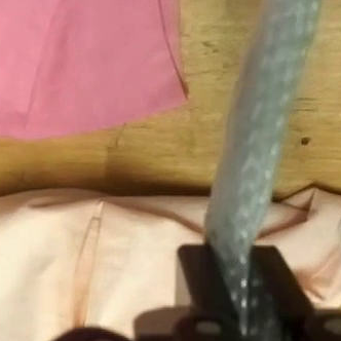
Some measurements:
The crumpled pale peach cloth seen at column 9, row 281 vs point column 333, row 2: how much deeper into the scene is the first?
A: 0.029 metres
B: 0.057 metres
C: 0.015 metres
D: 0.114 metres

B

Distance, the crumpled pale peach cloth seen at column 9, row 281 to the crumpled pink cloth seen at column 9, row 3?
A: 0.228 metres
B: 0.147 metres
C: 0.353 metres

B

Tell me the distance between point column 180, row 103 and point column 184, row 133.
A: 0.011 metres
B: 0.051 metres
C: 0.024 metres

C

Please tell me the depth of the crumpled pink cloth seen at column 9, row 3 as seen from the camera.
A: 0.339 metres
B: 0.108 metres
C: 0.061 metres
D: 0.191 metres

A

